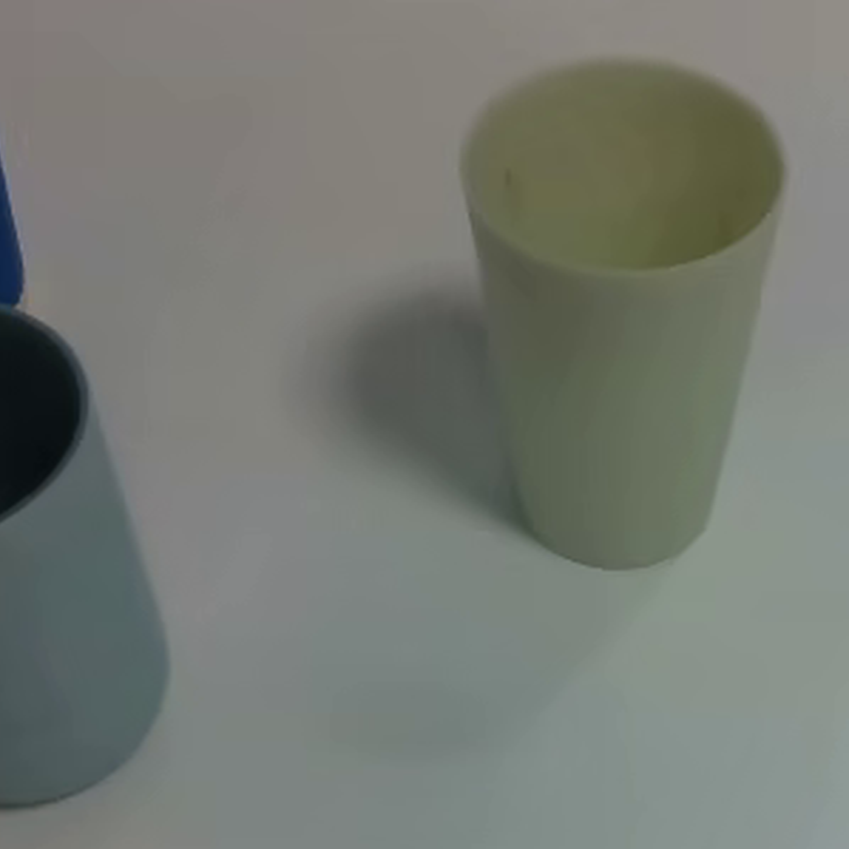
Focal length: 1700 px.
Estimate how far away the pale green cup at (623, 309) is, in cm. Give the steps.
Actual size ≈ 12.1 cm
Edges: (623, 63), (623, 566)
Apparent size = 566 − 63 = 503 px
Distance from the camera = focal length × actual size ÷ apparent size = 1700 × 12.1 ÷ 503 = 40.9 cm
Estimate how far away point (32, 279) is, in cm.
50.0
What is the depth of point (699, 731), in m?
0.415
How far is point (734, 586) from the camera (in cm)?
44.4
